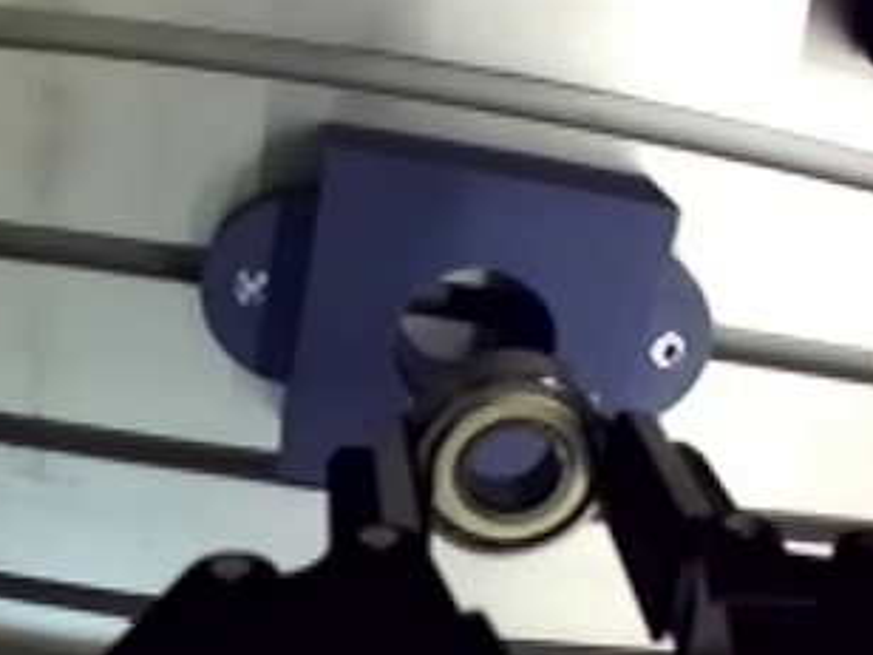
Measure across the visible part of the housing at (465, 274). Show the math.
Actual size ~ 10.2 cm
Edge pixels: (211, 328), (672, 231)
Size in the image = sqrt((672 - 211)**2 + (328 - 231)**2) = 471 px
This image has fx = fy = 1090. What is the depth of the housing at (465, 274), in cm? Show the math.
Depth = focal length * actual size / size in the image = 1090 * 10.2 / 471 = 23.6 cm
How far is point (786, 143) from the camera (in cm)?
24.0
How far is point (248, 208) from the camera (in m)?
0.23
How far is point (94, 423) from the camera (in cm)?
26.5
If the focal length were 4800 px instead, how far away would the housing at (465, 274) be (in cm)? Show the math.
Depth = focal length * actual size / size in the image = 4800 * 10.2 / 471 = 103.9 cm
